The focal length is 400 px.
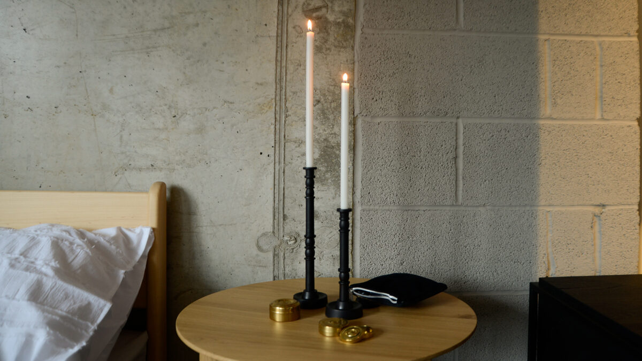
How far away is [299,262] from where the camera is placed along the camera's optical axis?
4.27ft

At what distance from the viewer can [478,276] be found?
129 centimetres

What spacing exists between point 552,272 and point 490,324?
264mm

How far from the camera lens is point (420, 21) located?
128 cm

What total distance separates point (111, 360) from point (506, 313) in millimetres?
1186

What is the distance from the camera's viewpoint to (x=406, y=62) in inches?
50.3

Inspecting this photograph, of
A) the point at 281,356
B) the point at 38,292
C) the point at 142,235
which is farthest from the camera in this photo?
the point at 142,235

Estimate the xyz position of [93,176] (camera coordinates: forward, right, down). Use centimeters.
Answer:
(130, -74, -1)

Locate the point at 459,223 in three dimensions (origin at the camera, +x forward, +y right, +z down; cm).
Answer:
(128, 45, 14)

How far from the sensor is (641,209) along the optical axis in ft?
4.36

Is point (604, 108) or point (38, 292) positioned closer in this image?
point (38, 292)

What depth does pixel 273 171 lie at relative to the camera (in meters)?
1.30

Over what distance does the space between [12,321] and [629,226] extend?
1.70 metres

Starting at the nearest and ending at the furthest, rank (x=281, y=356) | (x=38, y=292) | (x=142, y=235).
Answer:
1. (x=281, y=356)
2. (x=38, y=292)
3. (x=142, y=235)

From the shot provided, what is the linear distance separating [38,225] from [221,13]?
0.85 meters

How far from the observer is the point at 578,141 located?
1.30m

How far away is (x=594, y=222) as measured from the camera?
4.26 feet

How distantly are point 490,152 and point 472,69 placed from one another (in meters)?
0.27

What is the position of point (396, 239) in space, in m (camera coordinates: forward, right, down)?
(1.27, 0.24, 0.19)

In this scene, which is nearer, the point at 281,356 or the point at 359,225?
the point at 281,356

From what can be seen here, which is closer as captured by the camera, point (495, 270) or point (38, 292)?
point (38, 292)

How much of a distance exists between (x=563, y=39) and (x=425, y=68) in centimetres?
46

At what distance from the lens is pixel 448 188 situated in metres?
1.28
